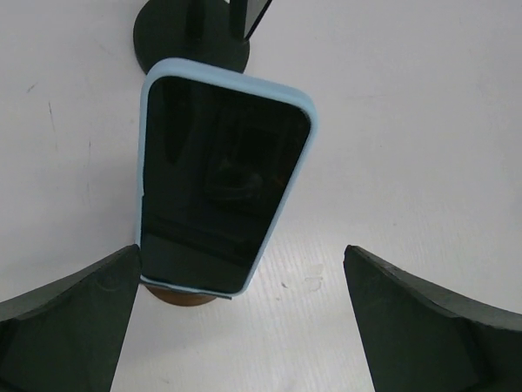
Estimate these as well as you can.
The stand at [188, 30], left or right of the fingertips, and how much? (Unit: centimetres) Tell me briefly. Estimate: 5.1 centimetres left.
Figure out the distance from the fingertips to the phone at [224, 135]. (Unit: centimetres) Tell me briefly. That's about 5.2 centimetres.
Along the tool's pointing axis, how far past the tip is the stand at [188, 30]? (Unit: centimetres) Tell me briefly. The stand at [188, 30]: 24.7 centimetres.
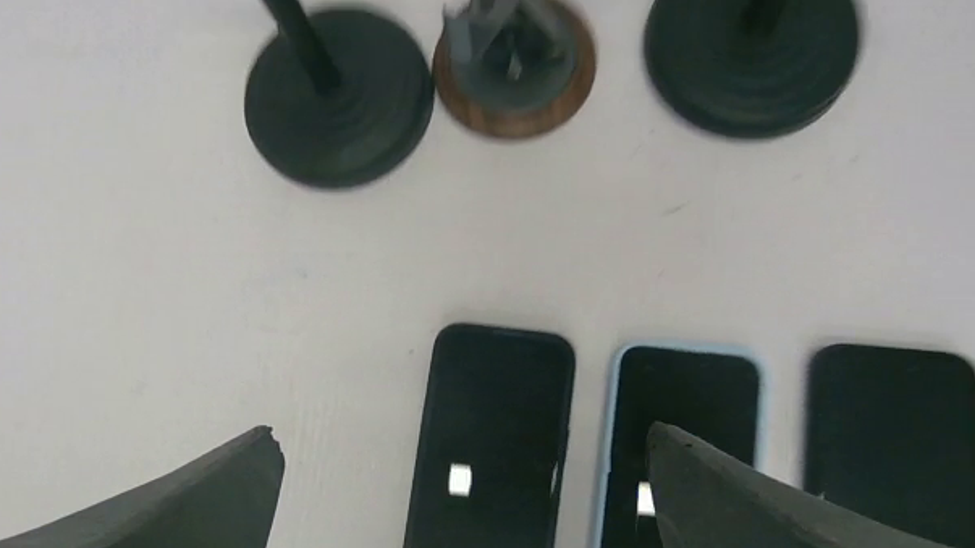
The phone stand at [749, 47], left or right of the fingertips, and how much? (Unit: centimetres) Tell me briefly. Estimate: 14.8 centimetres right.
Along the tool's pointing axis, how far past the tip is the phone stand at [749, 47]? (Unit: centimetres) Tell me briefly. The phone stand at [749, 47]: 25.6 centimetres.
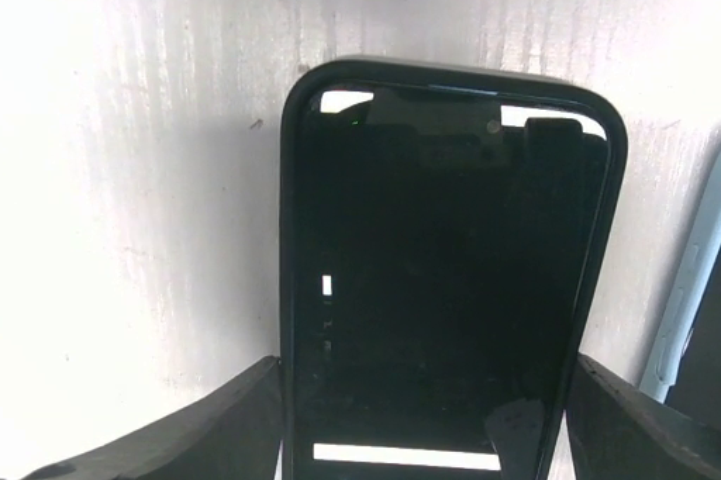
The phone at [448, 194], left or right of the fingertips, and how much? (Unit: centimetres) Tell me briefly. Estimate: 0.5 centimetres right.
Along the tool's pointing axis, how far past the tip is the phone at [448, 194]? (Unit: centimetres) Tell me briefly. The phone at [448, 194]: 1.1 centimetres.
